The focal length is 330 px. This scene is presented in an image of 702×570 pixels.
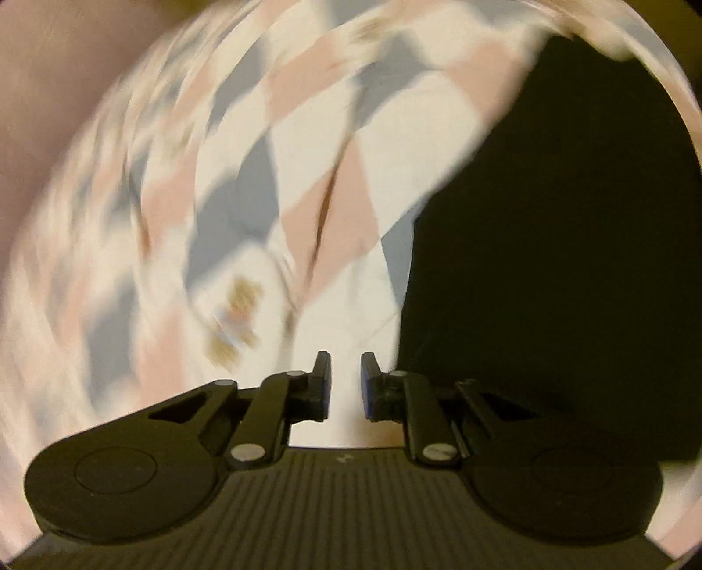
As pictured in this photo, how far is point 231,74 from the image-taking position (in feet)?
1.525

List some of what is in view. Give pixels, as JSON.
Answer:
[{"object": "bedspread", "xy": [306, 131]}]

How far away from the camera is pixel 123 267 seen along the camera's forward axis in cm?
38.1

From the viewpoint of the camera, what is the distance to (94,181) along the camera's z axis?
21.65 inches

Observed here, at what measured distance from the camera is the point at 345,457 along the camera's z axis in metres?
0.061

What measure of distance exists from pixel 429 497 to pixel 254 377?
0.229 metres

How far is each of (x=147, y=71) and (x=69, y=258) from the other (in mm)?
704

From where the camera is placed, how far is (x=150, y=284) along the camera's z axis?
13.47 inches

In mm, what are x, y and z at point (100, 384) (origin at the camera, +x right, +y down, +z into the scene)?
(-329, 145, 329)

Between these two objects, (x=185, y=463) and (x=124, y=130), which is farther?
(x=124, y=130)

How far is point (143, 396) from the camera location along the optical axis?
0.291 meters

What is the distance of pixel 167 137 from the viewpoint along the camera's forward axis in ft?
1.615

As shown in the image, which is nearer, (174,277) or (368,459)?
(368,459)

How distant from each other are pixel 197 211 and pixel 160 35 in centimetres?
181.8

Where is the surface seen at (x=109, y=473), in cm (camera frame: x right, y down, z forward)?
(-4.7, 3.9, 4.2)

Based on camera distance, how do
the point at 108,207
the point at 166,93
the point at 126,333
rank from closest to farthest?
the point at 126,333 < the point at 108,207 < the point at 166,93

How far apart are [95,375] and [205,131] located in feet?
1.298

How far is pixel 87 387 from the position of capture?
0.338m
